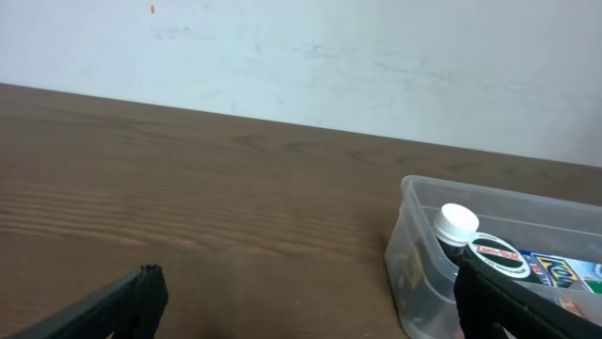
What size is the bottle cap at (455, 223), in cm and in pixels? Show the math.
True size ~ 3.2 cm
Opposite edges: (446, 243), (464, 207)
Apparent size = sqrt((464 - 446)**2 + (243 - 207)**2) = 40 px
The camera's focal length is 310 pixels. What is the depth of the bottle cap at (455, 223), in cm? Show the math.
Depth = focal length * true size / apparent size = 310 * 3.2 / 40 = 24.8 cm
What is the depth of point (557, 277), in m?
0.318
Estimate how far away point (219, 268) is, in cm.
29.6
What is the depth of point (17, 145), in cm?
40.4
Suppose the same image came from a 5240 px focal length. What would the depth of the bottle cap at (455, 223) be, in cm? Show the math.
Depth = focal length * true size / apparent size = 5240 * 3.2 / 40 = 419.2 cm
